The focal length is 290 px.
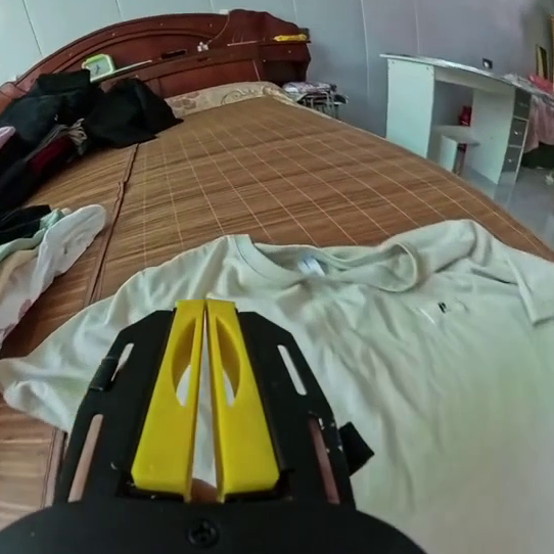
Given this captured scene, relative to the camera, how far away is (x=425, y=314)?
1.031ft

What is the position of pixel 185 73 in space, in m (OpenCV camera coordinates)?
(-0.454, -1.213, 1.424)

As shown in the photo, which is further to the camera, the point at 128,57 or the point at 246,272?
the point at 128,57

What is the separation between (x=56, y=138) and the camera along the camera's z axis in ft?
3.048

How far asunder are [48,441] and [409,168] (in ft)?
2.636

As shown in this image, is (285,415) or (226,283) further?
(226,283)

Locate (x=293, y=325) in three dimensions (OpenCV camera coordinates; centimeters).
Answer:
(1.9, 5.0, 30.2)

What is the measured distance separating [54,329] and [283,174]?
1.760 feet

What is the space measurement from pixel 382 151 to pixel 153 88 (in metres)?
1.401

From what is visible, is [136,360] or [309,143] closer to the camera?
[136,360]

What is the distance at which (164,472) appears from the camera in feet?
0.172

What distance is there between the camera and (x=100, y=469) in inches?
1.89

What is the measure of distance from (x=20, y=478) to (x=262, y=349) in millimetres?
298

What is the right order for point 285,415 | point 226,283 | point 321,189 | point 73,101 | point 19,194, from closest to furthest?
1. point 285,415
2. point 226,283
3. point 321,189
4. point 19,194
5. point 73,101

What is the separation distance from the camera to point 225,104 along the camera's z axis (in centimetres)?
145.9

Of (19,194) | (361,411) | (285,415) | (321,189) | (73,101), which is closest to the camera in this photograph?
(285,415)

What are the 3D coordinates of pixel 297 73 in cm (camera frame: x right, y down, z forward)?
(21.5, -137.0, 173.8)

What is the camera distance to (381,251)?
0.341 m

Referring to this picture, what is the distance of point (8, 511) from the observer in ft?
0.423

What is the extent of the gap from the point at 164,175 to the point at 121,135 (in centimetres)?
59.2

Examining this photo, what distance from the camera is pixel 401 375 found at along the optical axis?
259mm

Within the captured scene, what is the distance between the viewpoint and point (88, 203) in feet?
1.983

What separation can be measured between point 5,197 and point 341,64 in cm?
226.9
